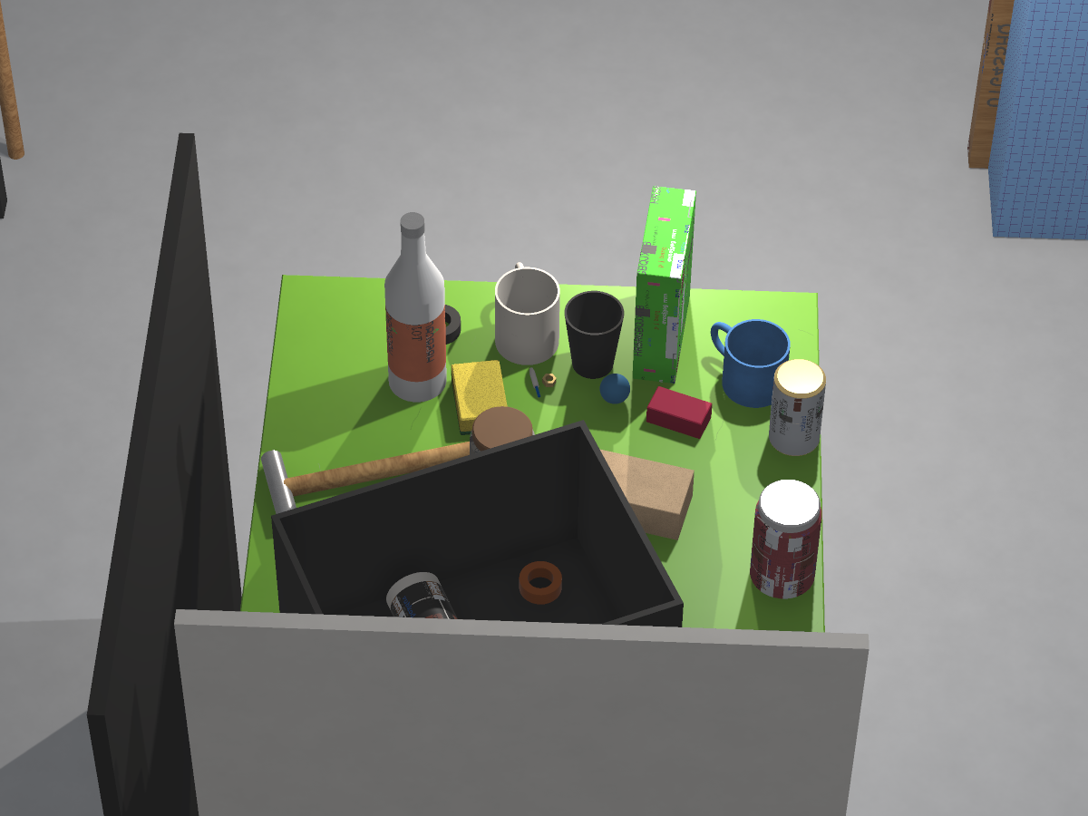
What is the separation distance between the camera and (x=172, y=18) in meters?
5.88

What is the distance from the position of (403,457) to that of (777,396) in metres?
0.48

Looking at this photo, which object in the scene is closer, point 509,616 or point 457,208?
point 509,616

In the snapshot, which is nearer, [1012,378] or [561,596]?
[561,596]

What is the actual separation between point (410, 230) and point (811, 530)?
24.39 inches

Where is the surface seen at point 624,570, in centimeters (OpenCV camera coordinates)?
(9.7, 19.7, 395.2)

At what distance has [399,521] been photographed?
395.0cm

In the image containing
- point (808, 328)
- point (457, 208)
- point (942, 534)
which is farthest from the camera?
point (457, 208)

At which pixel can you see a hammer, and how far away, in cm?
[350, 473], 415.5 cm

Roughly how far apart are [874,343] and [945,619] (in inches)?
22.57

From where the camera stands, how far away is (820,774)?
3665 millimetres

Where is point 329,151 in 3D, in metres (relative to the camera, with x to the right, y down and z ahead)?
(-0.372, -0.444, 5.667)

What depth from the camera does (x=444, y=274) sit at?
5480 millimetres

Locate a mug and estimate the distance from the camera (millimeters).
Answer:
(751, 359), 4313 millimeters

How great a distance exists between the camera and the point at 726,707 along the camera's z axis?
11.728 ft

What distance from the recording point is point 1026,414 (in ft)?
17.35

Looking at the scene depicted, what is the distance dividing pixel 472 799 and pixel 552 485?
0.46 m

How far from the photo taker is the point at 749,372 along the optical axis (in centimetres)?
421.3

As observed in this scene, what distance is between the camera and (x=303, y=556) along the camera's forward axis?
12.879 feet
